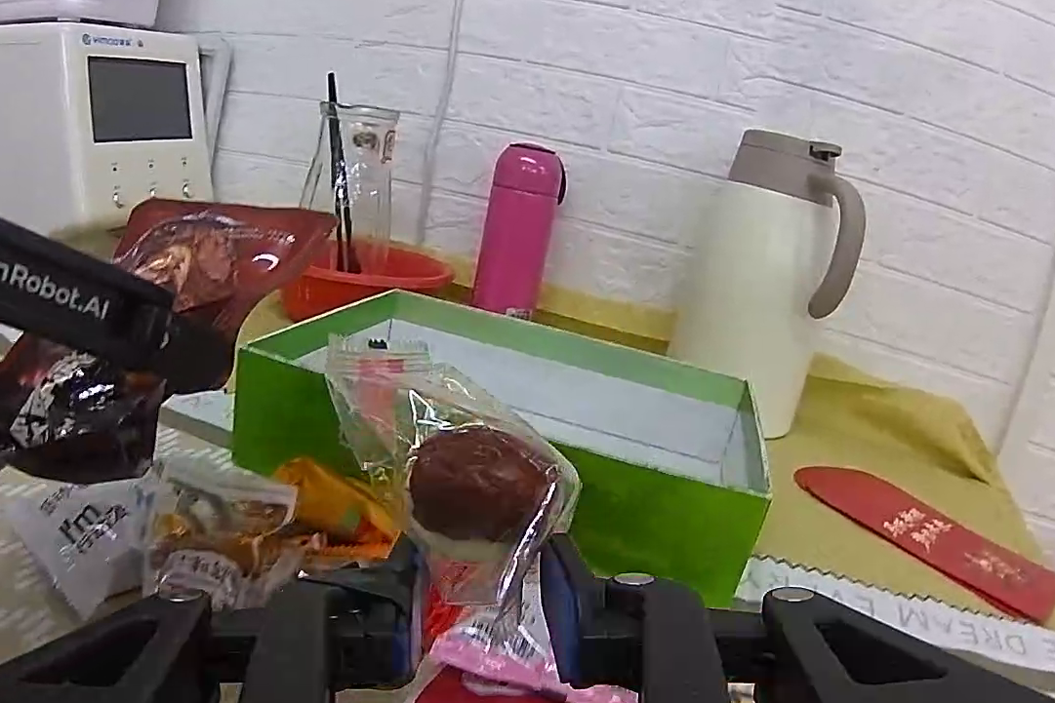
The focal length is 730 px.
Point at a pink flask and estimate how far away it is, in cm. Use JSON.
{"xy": [532, 180], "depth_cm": 65.4}
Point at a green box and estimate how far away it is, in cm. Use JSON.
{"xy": [662, 440], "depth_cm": 53.0}
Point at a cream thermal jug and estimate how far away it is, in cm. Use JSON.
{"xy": [776, 259], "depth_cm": 56.7}
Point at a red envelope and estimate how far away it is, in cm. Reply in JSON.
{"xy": [1009, 580], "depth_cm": 39.4}
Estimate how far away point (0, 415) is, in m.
0.185
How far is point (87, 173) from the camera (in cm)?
64.2
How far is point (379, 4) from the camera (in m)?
0.741
